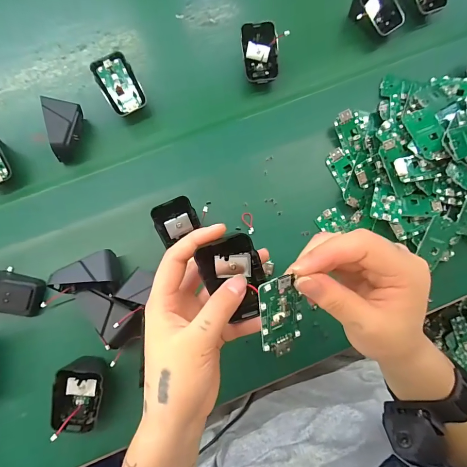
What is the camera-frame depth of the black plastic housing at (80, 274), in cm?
32.9
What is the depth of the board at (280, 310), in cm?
20.1
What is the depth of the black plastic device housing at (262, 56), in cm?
38.8
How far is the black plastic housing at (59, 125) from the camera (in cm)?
37.0
